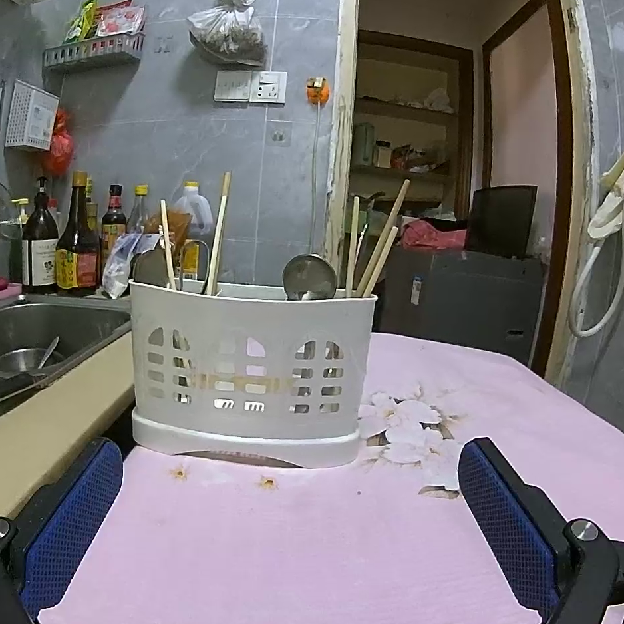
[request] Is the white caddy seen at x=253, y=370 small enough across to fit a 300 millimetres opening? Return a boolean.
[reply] true
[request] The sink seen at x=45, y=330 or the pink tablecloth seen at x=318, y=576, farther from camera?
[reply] the sink
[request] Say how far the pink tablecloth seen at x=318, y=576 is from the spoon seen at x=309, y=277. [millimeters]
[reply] 215 millimetres
